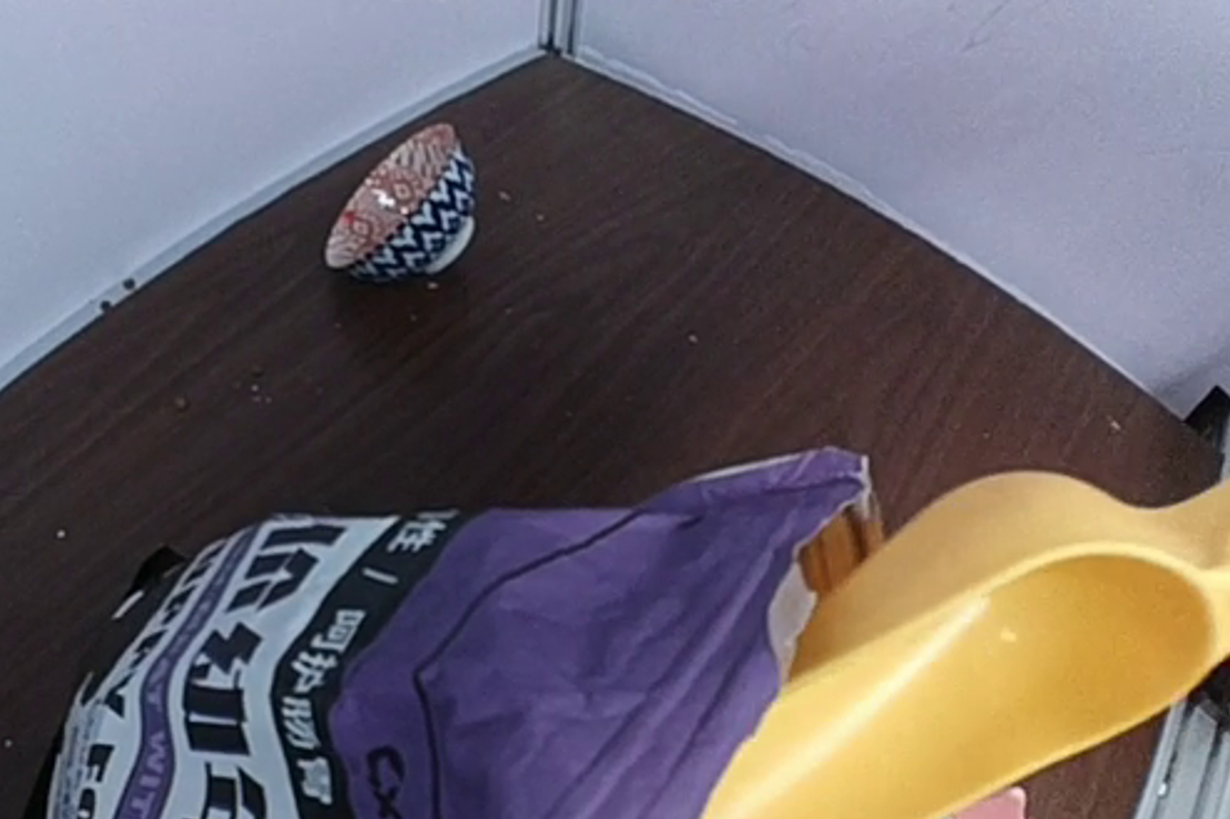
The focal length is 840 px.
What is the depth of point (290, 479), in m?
0.452
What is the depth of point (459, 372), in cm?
49.8
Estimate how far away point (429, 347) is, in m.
0.508
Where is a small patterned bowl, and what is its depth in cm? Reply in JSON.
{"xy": [404, 227], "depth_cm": 46.2}
